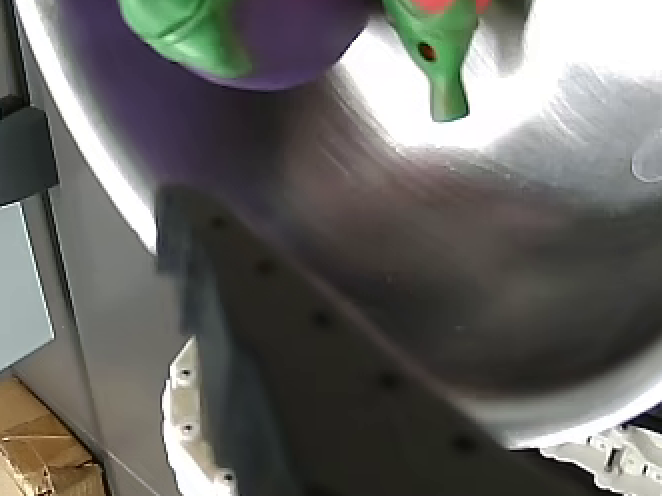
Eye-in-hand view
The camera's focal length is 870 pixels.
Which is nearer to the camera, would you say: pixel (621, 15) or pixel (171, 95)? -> Pixel (621, 15).
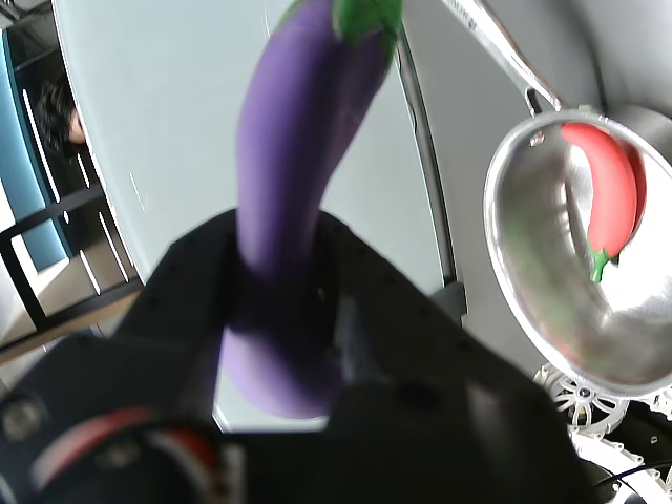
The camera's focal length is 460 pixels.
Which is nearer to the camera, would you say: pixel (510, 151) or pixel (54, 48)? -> Pixel (510, 151).
